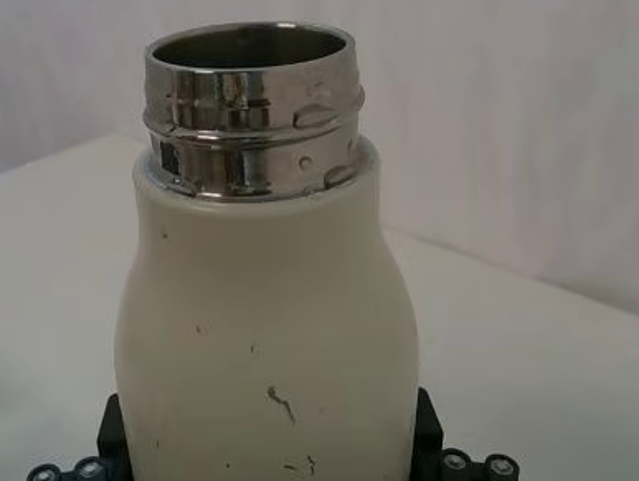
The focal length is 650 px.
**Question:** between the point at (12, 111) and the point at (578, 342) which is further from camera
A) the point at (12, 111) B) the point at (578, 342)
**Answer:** A)

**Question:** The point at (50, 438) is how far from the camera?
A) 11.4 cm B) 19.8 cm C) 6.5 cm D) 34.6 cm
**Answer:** D)

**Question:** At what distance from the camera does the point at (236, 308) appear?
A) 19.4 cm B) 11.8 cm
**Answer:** B)

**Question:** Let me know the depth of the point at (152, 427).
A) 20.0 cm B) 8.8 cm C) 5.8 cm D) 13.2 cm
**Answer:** D)

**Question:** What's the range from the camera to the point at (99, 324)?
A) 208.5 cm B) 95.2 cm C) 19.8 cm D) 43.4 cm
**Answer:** D)

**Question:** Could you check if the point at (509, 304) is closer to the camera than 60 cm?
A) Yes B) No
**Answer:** A)

